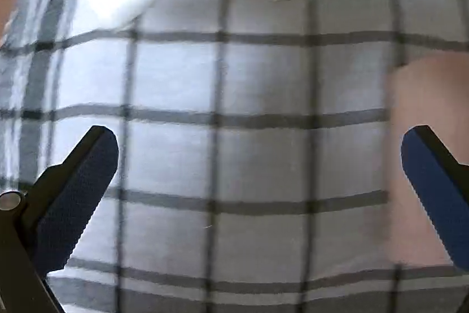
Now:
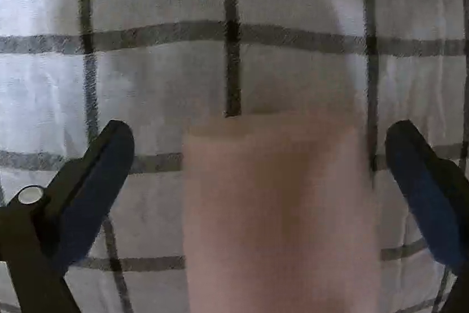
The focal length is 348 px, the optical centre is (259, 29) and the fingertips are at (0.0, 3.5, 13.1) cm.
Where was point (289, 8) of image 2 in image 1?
[428, 26]
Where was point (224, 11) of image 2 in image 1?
[393, 26]
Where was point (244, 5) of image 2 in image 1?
[403, 23]
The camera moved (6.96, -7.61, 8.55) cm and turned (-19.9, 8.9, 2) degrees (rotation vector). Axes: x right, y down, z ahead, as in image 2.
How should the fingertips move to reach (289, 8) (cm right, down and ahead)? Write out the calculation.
Same point in image 1: (428, 26)
Lens distortion: large, but it mostly cancels out here
Without the rotation = (428, 26) rotated by (19.9, -8.9, -2) degrees = (371, -102)
Disparity in y = -102 − 8 = -110 px
Pixels from centre = -102 − 29 = -131 px
Depth = (focal length × move down − pixels from centre × move ahead) ÷ disparity = (348 × (-7.61) − (-131) × 8.55) ÷ (-110) = (-2648.28 − (-1120.05)) ÷ (-110) = -1528.23 ÷ (-110) = 13.9 cm
Right of the camera = (x − centre x) × depth ÷ focal length = (289 − 259) × 13.9 ÷ 348 = 1.2 cm
Down from the camera = (y − centre y) × depth ÷ focal length = (8 − 29) × 13.9 ÷ 348 = -0.8 cm
Offset = (right, down, depth) − fingertips = (1.2, -0.8, 13.9) − (0.0, 3.5, 13.1) = (1.2, -4.3, 0.8) cm
Between the fingers? no
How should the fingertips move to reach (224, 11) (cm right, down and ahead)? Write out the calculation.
Same point in image 1: (393, 26)
Lens distortion: too large to triangulate
Estimated depth ≈ 13.6 cm
Right of the camera = (x − centre x) × depth ÷ focal length = (224 − 259) × 13.6 ÷ 348 = -1.4 cm
Down from the camera = (y − centre y) × depth ÷ focal length = (11 − 29) × 13.6 ÷ 348 = -0.7 cm
Offset = (right, down, depth) − fingertips = (-1.4, -0.7, 13.6) − (0.0, 3.5, 13.1) = (-1.4, -4.2, 0.5) cm
Between the fingers? no
